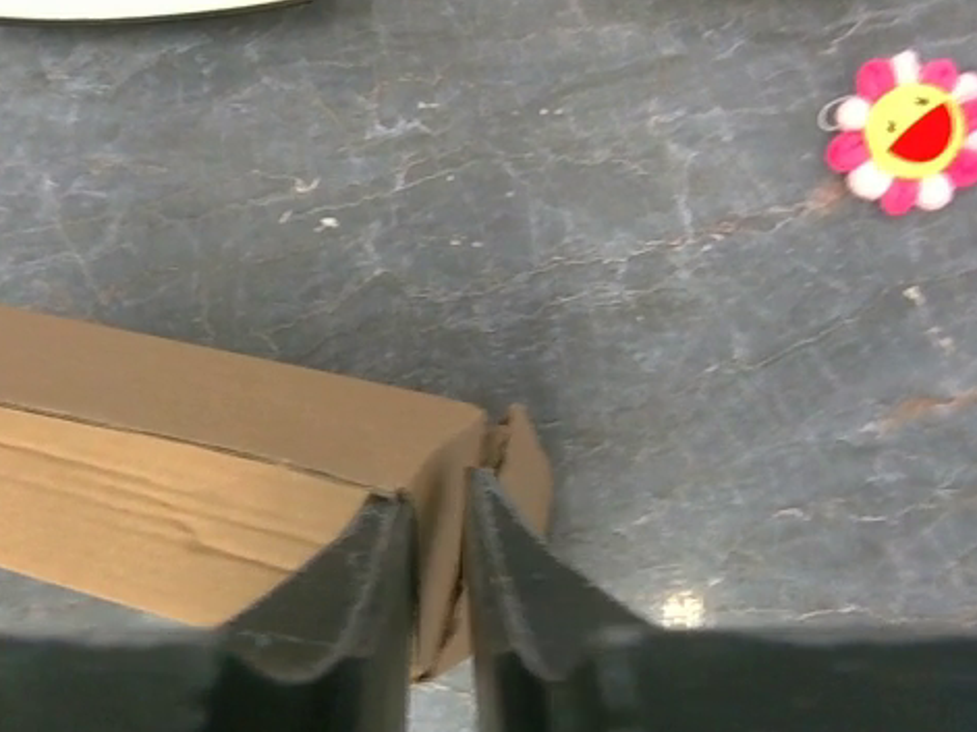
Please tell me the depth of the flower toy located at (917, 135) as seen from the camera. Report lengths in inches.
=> It's roughly 13.3 in from the lens.
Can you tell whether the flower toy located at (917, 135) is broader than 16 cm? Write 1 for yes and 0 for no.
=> 0
